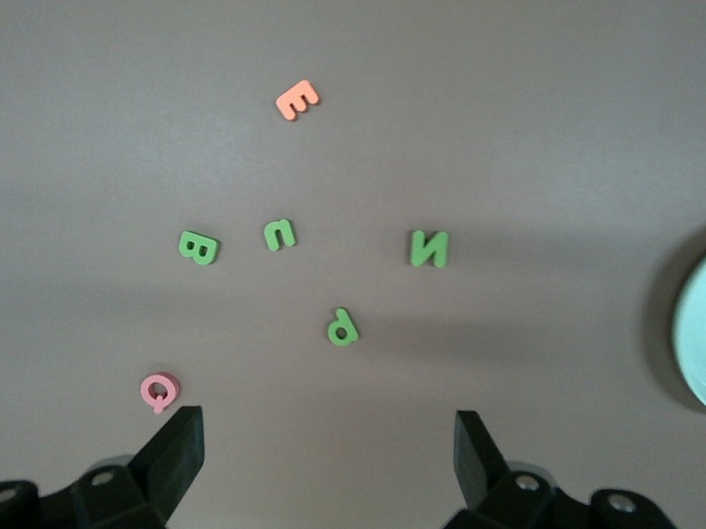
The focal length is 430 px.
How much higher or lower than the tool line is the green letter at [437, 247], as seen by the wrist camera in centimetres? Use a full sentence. In gripper coordinates, the vertical delta from the gripper's pointing axis to the green letter at [437, 247] is 6.2 cm up.
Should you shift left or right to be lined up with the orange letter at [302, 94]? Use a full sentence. Compared with the jaws, the orange letter at [302, 94] is off to the left.
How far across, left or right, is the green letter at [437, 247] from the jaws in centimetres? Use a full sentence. Compared with the fingertips, the green letter at [437, 247] sits off to the side by 8.0 cm right.
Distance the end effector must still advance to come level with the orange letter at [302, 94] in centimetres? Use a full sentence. Along the gripper's pointing direction, the orange letter at [302, 94] lies ahead of the fingertips by 20.5 cm.
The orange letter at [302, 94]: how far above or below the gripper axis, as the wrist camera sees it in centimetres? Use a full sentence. According to the wrist camera, the orange letter at [302, 94] sits relative to the claw's center line at 18.9 cm up.
